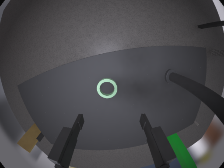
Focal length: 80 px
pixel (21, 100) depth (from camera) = 138.0 centimetres
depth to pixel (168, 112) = 50.6 centimetres
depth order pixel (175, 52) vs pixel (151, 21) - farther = pixel (151, 21)
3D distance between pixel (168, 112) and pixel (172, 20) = 144.6 centimetres
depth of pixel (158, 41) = 100.0 centimetres
